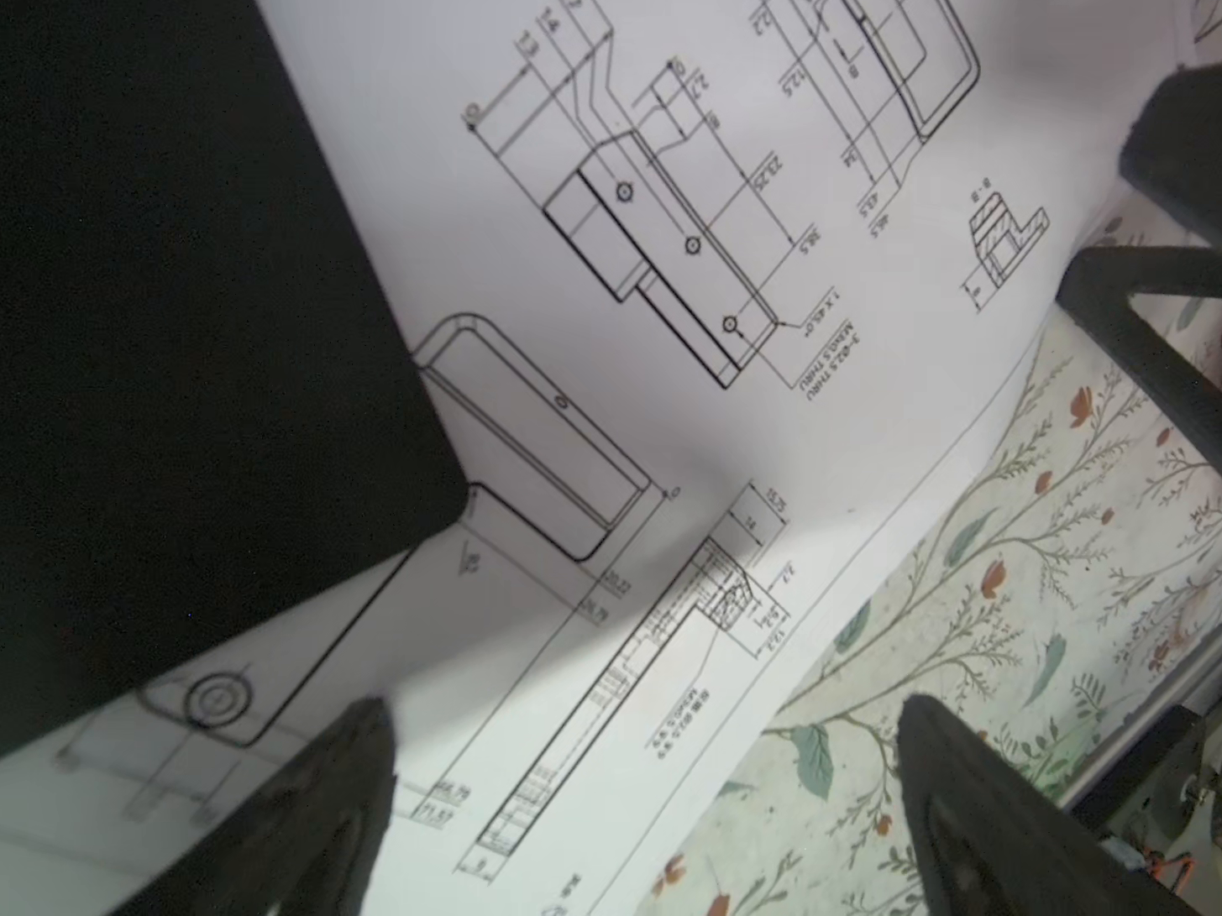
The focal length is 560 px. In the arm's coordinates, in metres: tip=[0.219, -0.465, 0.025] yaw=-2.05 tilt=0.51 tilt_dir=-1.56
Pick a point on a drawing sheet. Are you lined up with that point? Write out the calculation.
Drawing sheet: at (724, 154)
Spot straight below the gripper: (600, 659)
Gap right in the picture ≈ 0.025 m
Gap up in the picture ≈ 0.089 m
Picture right, in the arm's axes = (cos(yaw), sin(yaw)) = (cos(-2.05), sin(-2.05)) = (-0.461, -0.887)
Picture up, in the arm's axes = (-sin(yaw), cos(yaw)) = (0.887, -0.461)
Move = gap right · picture right + gap up · picture up = 0.025 · (-0.461, -0.887) + 0.089 · (0.887, -0.461) = (0.067, -0.063) m
New position = tip + move = (0.219, -0.465) + (0.067, -0.063) = (0.286, -0.528) m
Distance to move = √(0.067² + (-0.063)²) = 0.092 m
Lined up (within 0.02 m)? 0.092 ≥ 0.02, so no
